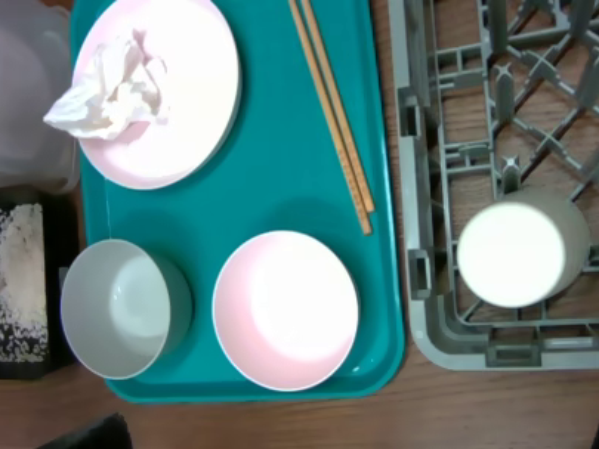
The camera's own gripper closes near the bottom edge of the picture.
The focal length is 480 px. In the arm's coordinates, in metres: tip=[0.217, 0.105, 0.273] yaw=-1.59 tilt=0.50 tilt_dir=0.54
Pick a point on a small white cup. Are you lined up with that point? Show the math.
Small white cup: at (522, 250)
Where the gripper would land: (465, 308)
Gap right in the image ≈ 0.036 m
Gap up in the image ≈ 0.042 m
Image right, in the arm's axes = (cos(yaw), sin(yaw)) = (cos(-1.59), sin(-1.59)) = (-0.019, -1.000)
Image up, in the arm's axes = (-sin(yaw), cos(yaw)) = (1.000, -0.019)
Move = gap right × image right + gap up × image up = 0.036 × (-0.019, -1.000) + 0.042 × (1.000, -0.019) = (0.041, -0.037) m
Goal = tip + move = (0.217, 0.105) + (0.041, -0.037) = (0.258, 0.068) m
Length of the move = √(0.041² + (-0.037)²) = 0.055 m
Lined up (within 0.02 m)? 0.055 ≥ 0.02, so no
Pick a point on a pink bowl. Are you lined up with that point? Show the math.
Pink bowl: at (286, 306)
Where the gripper would land: (465, 308)
Gap right in the image ≈ -0.145 m
Gap up in the image ≈ -0.003 m
Image right, in the arm's axes = (cos(yaw), sin(yaw)) = (cos(-1.59), sin(-1.59)) = (-0.019, -1.000)
Image up, in the arm's axes = (-sin(yaw), cos(yaw)) = (1.000, -0.019)
Move = gap right × image right + gap up × image up = -0.145 × (-0.019, -1.000) + (-0.003) × (1.000, -0.019) = (0.000, 0.145) m
Goal = tip + move = (0.217, 0.105) + (0.000, 0.145) = (0.217, 0.250) m
Length of the move = √(0.000² + 0.145²) = 0.145 m
Lined up (within 0.02 m)? 0.145 ≥ 0.02, so no
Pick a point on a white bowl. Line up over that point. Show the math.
White bowl: at (123, 306)
Where the gripper would land: (465, 308)
Gap right in the image ≈ -0.323 m
Gap up in the image ≈ -0.011 m
Image right, in the arm's axes = (cos(yaw), sin(yaw)) = (cos(-1.59), sin(-1.59)) = (-0.019, -1.000)
Image up, in the arm's axes = (-sin(yaw), cos(yaw)) = (1.000, -0.019)
Move = gap right × image right + gap up × image up = -0.323 × (-0.019, -1.000) + (-0.011) × (1.000, -0.019) = (-0.005, 0.323) m
Goal = tip + move = (0.217, 0.105) + (-0.005, 0.323) = (0.212, 0.428) m
Length of the move = √((-0.005)² + 0.323²) = 0.323 m
Lined up already (within 0.02 m)? 0.323 ≥ 0.02, so no
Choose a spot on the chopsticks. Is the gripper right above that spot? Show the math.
Chopsticks: at (330, 111)
Where the gripper would land: (465, 308)
Gap right in the image ≈ -0.110 m
Gap up in the image ≈ 0.157 m
Image right, in the arm's axes = (cos(yaw), sin(yaw)) = (cos(-1.59), sin(-1.59)) = (-0.019, -1.000)
Image up, in the arm's axes = (-sin(yaw), cos(yaw)) = (1.000, -0.019)
Move = gap right × image right + gap up × image up = -0.110 × (-0.019, -1.000) + 0.157 × (1.000, -0.019) = (0.159, 0.107) m
Goal = tip + move = (0.217, 0.105) + (0.159, 0.107) = (0.376, 0.212) m
Length of the move = √(0.159² + 0.107²) = 0.192 m
Lined up (within 0.02 m)? 0.192 ≥ 0.02, so no
